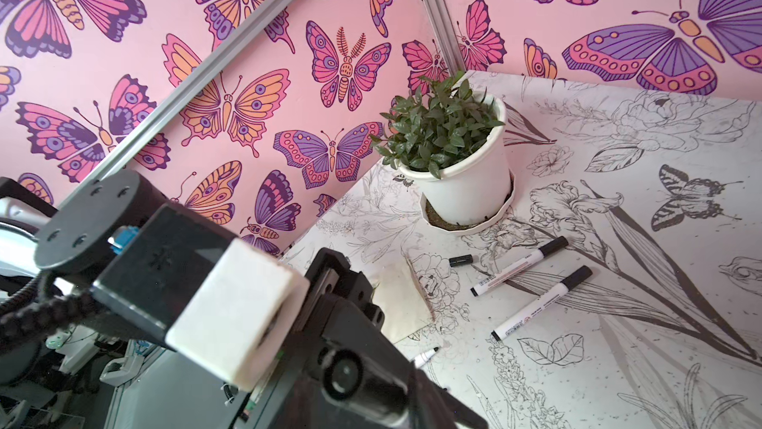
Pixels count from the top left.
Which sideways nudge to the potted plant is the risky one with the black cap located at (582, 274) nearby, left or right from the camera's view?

right

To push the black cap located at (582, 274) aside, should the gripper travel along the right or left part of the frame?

right

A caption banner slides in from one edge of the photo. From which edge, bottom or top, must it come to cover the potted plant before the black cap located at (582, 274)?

top

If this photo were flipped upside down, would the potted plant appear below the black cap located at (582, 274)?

yes

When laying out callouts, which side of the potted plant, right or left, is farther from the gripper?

right

